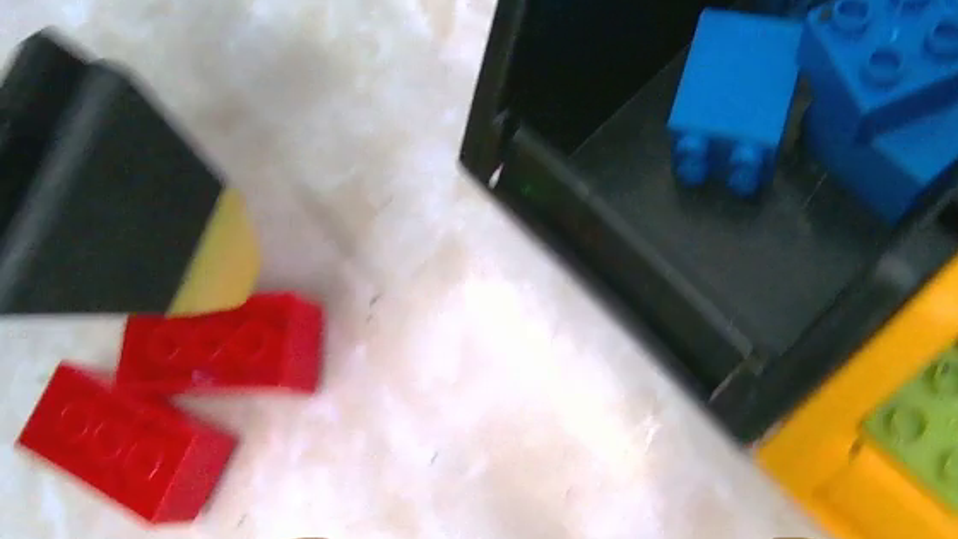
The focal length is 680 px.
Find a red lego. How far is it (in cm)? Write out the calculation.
Pixel: (154, 457)
Edges: (38, 402), (211, 488)
Size in pixels = √((211 - 38)² + (488 - 402)²) = 193 px
Real size ≈ 6.7 cm
Depth = focal length · real size / size in pixels = 680 · 6.7 / 193 = 23.6 cm
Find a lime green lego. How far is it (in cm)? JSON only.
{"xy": [955, 423], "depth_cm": 16.9}
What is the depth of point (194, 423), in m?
0.221
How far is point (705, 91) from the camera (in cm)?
19.3
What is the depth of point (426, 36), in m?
0.259
